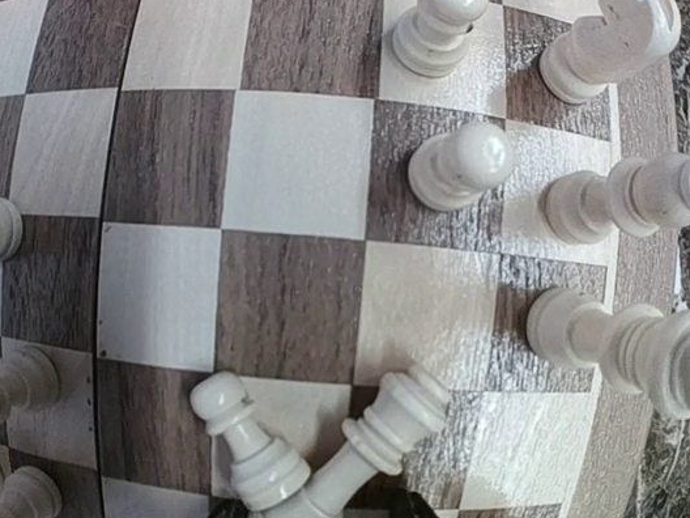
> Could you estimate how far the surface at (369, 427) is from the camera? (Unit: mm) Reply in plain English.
The range from the camera to the surface at (369, 427) is 83 millimeters.
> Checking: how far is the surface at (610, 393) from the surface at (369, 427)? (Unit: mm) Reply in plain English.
The distance of the surface at (610, 393) from the surface at (369, 427) is about 64 millimeters.
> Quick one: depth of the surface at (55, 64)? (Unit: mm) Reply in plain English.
The estimated depth of the surface at (55, 64) from the camera is 87 millimeters.
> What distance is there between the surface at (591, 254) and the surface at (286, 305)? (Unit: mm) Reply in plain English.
The estimated distance from the surface at (286, 305) to the surface at (591, 254) is 72 millimeters.
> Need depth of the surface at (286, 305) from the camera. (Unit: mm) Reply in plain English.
The photo places the surface at (286, 305) at a depth of 92 millimeters.
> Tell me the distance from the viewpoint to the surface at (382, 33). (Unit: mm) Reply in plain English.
The surface at (382, 33) lies at roughly 92 millimeters from the camera.
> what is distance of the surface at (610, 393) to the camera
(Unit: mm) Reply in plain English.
The distance from the camera to the surface at (610, 393) is 97 millimeters.
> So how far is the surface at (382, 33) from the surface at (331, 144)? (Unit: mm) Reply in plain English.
Straight-line distance, the surface at (382, 33) to the surface at (331, 144): 29 millimeters.
